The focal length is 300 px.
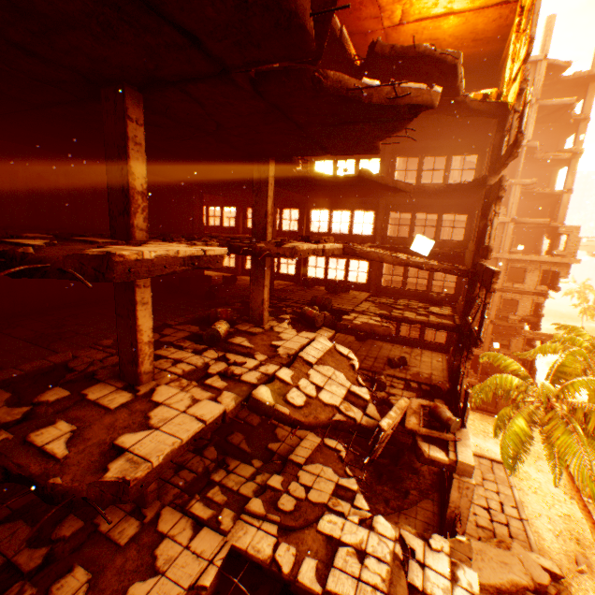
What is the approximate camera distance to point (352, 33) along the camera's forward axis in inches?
492

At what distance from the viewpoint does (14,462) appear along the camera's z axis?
4.22 metres

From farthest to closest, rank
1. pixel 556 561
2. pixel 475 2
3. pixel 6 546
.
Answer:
pixel 556 561 > pixel 475 2 > pixel 6 546

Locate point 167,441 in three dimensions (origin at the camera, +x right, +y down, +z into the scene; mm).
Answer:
(-2050, 2269, 4735)

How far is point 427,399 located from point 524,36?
44.2 feet

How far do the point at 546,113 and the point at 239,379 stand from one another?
34.4m

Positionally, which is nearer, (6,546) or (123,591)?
(123,591)

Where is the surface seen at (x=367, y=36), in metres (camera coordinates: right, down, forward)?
(2.95, -11.03, 12.66)

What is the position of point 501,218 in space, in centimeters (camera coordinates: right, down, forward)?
(1793, -695, 2627)

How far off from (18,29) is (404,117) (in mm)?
6002

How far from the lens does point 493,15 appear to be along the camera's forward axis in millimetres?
11028

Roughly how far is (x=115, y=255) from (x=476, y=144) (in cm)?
1803

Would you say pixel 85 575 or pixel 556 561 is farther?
pixel 556 561

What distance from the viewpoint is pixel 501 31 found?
11.8 metres

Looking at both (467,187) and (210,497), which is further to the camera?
(467,187)

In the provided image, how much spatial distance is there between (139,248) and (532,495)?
1079 inches

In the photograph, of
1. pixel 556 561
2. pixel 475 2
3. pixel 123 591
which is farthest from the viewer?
pixel 556 561

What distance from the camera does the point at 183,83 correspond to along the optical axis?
4983 millimetres

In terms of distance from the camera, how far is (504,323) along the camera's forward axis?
91.4 ft

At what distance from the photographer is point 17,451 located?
4403 millimetres

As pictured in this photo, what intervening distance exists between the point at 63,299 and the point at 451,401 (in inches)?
632

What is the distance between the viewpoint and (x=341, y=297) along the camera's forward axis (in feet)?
55.7

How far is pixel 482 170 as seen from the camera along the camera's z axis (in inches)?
606
